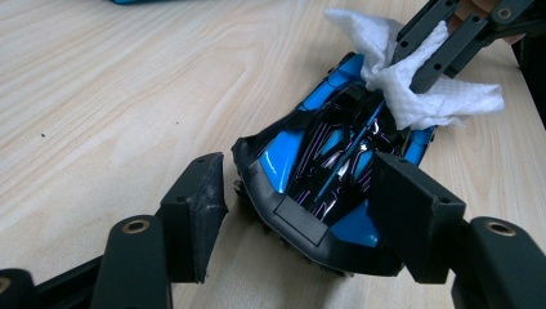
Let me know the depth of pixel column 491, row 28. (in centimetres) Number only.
12.9
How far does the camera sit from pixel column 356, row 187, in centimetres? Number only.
9.7
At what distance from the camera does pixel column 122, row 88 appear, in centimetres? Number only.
14.4
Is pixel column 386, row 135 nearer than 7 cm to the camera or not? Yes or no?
No
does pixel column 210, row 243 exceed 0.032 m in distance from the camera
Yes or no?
Yes
